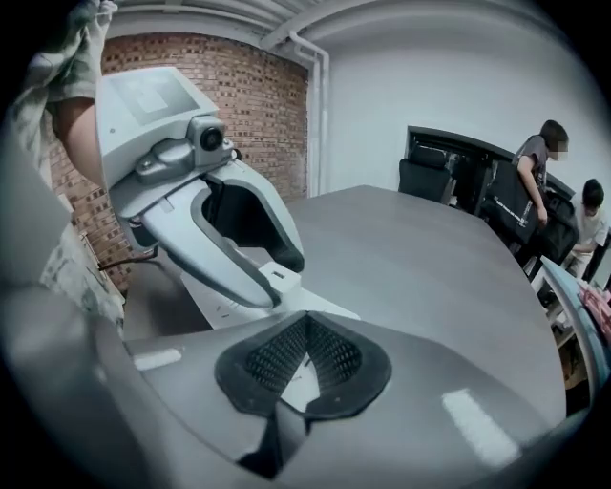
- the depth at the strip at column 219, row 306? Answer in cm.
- about 11.8 cm
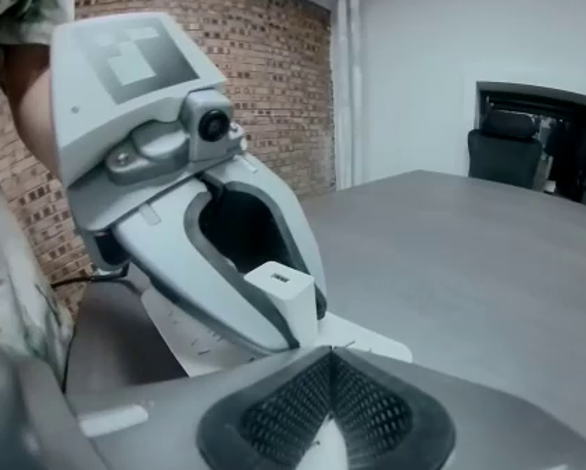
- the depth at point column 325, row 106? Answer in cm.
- about 180.2 cm
